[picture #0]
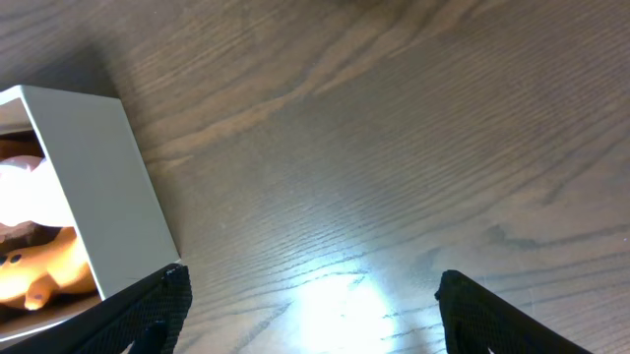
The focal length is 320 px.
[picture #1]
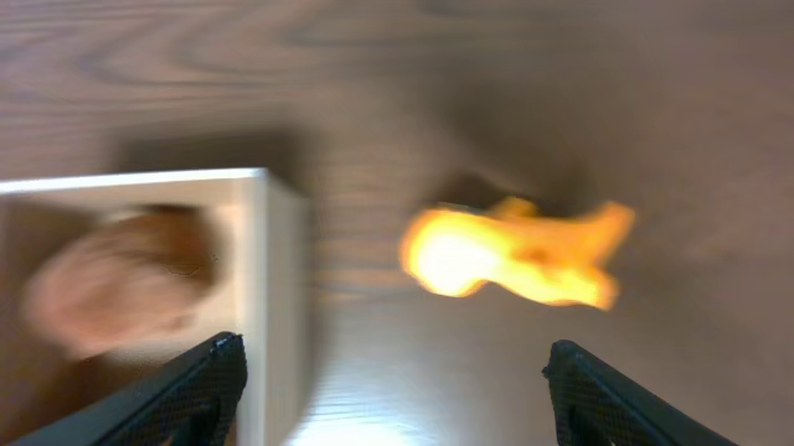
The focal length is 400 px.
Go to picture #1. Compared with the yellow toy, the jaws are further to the left in the image.
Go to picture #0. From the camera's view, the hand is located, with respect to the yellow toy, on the right.
